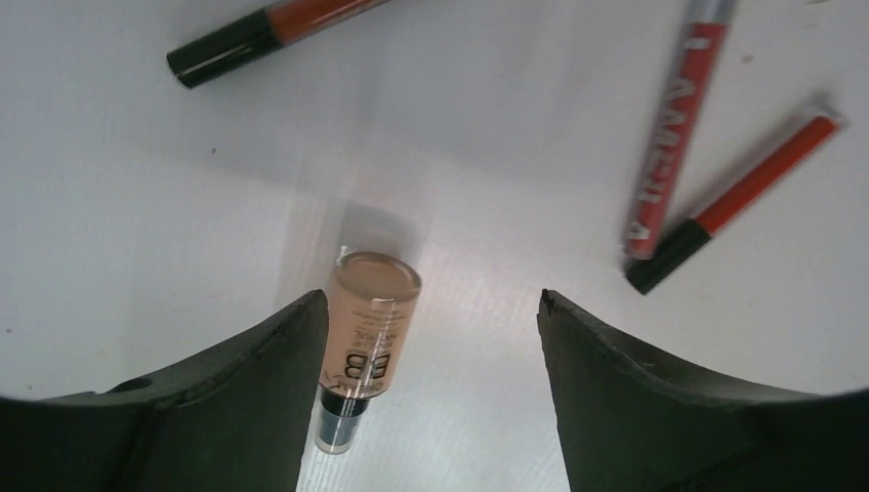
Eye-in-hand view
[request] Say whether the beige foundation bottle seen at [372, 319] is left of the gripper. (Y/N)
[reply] Y
